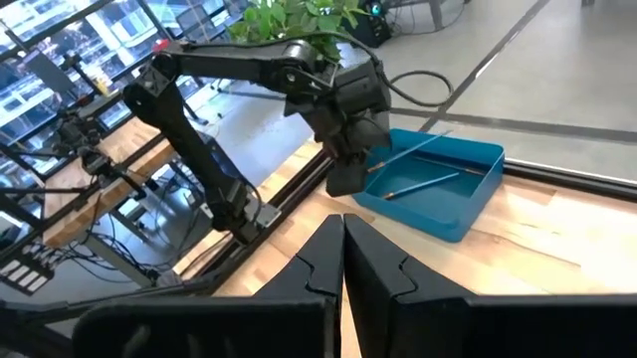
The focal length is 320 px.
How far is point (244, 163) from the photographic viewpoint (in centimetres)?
294.4

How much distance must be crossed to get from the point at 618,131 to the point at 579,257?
1552mm

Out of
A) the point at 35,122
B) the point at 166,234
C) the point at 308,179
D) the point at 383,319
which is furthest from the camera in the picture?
the point at 35,122

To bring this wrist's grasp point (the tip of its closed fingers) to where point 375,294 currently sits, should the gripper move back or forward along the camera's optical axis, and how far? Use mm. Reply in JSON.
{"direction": "back", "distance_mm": 39}

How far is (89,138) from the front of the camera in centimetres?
151.6

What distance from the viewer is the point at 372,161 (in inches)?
28.14

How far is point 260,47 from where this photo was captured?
18.07 inches

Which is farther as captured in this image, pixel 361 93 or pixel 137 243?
pixel 137 243

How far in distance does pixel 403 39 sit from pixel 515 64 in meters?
1.428

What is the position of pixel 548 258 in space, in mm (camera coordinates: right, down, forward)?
(326, 116, 450)

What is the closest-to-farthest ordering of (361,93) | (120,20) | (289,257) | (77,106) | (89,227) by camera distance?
(361,93)
(289,257)
(89,227)
(77,106)
(120,20)

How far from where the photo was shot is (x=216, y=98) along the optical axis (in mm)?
4744

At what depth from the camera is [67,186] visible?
166.9cm

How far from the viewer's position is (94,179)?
1.531 metres

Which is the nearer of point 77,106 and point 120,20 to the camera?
point 77,106

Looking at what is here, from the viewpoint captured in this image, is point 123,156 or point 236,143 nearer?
point 123,156

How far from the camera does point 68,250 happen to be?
1.497m

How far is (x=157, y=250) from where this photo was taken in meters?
2.295

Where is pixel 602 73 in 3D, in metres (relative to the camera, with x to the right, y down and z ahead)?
(1.627, -0.585, 1.824)

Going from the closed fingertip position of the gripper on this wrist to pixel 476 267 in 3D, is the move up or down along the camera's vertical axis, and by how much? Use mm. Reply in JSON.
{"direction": "down", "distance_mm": 120}

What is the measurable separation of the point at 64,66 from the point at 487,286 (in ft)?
11.124

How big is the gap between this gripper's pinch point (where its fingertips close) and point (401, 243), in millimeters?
497

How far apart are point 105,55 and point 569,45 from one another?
14.128 ft

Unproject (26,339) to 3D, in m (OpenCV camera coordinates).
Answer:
(-0.448, 0.253, 0.495)

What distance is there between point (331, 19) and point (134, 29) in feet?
13.310

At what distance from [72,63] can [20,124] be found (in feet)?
3.336

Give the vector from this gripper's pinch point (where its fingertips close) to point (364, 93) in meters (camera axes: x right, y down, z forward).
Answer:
(0.054, -0.130, 0.330)
